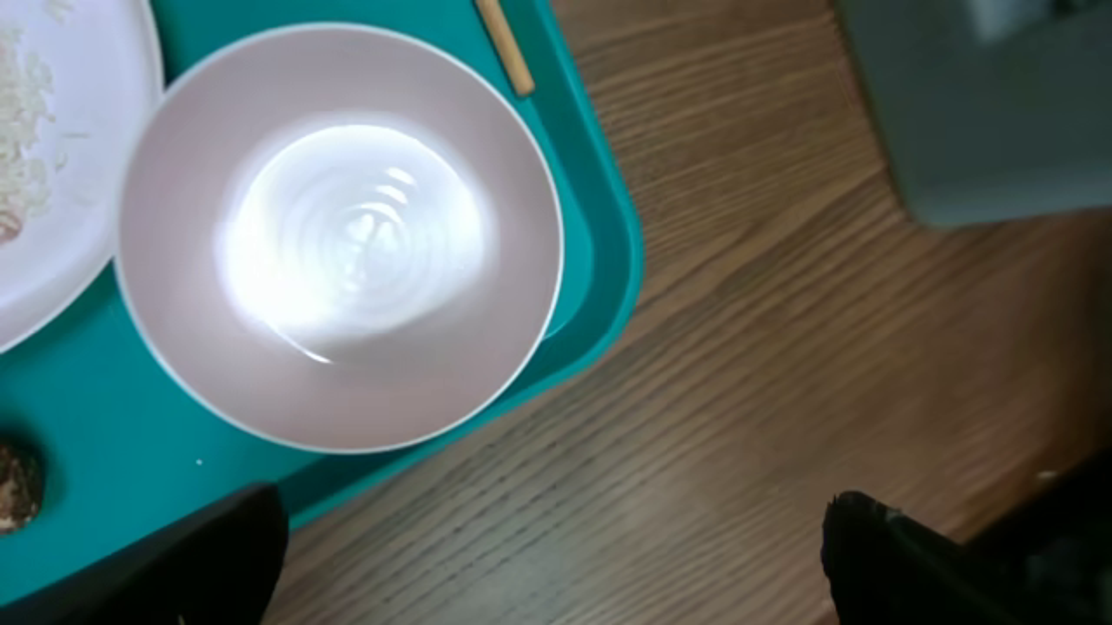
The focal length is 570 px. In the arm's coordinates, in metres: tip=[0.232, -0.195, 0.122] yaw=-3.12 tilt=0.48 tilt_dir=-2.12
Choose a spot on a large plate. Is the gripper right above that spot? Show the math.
Large plate: pixel (98, 46)
Spot straight below the gripper: (484, 412)
Gap right in the picture: about -0.113 m
Gap up in the picture: about 0.109 m
Picture right, in the arm's axes = (cos(yaw), sin(yaw)) = (cos(-3.12), sin(-3.12)) = (-1.000, -0.022)
Picture up, in the arm's axes = (-sin(yaw), cos(yaw)) = (0.022, -1.000)
Move = gap right * picture right + gap up * picture up = -0.113 * (-1.000, -0.022) + 0.109 * (0.022, -1.000) = (0.115, -0.107) m
Goal = tip + move = (0.232, -0.195) + (0.115, -0.107) = (0.347, -0.302) m
Length of the move = sqrt(0.115^2 + (-0.107)^2) = 0.157 m
Lined up (within 0.02 m)? 0.157 >= 0.02, so no
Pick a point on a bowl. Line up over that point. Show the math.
Bowl: pixel (341, 233)
Spot straight below the gripper: (484, 412)
Gap right in the picture: about -0.044 m
Gap up in the picture: about 0.056 m
Picture right, in the arm's axes = (cos(yaw), sin(yaw)) = (cos(-3.12), sin(-3.12)) = (-1.000, -0.022)
Picture up, in the arm's axes = (-sin(yaw), cos(yaw)) = (0.022, -1.000)
Move = gap right * picture right + gap up * picture up = -0.044 * (-1.000, -0.022) + 0.056 * (0.022, -1.000) = (0.045, -0.055) m
Goal = tip + move = (0.232, -0.195) + (0.045, -0.055) = (0.277, -0.250) m
Length of the move = sqrt(0.045^2 + (-0.055)^2) = 0.071 m
Lined up before moving (within 0.02 m)? 0.071 >= 0.02, so no
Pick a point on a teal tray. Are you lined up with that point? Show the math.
Teal tray: pixel (148, 459)
Spot straight below the gripper: (484, 412)
Gap right in the picture: about -0.108 m
Gap up in the picture: about -0.023 m
Picture right, in the arm's axes = (cos(yaw), sin(yaw)) = (cos(-3.12), sin(-3.12)) = (-1.000, -0.022)
Picture up, in the arm's axes = (-sin(yaw), cos(yaw)) = (0.022, -1.000)
Move = gap right * picture right + gap up * picture up = -0.108 * (-1.000, -0.022) + (-0.023) * (0.022, -1.000) = (0.107, 0.025) m
Goal = tip + move = (0.232, -0.195) + (0.107, 0.025) = (0.339, -0.170) m
Length of the move = sqrt(0.107^2 + 0.025^2) = 0.110 m
Lined up (within 0.02 m)? 0.110 >= 0.02, so no
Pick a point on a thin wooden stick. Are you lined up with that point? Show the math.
Thin wooden stick: pixel (523, 87)
Spot straight below the gripper: (484, 412)
Gap right in the picture: about 0.020 m
Gap up in the picture: about 0.111 m
Picture right, in the arm's axes = (cos(yaw), sin(yaw)) = (cos(-3.12), sin(-3.12)) = (-1.000, -0.022)
Picture up, in the arm's axes = (-sin(yaw), cos(yaw)) = (0.022, -1.000)
Move = gap right * picture right + gap up * picture up = 0.020 * (-1.000, -0.022) + 0.111 * (0.022, -1.000) = (-0.018, -0.111) m
Goal = tip + move = (0.232, -0.195) + (-0.018, -0.111) = (0.214, -0.306) m
Length of the move = sqrt((-0.018)^2 + (-0.111)^2) = 0.112 m
Lined up (within 0.02 m)? 0.112 >= 0.02, so no
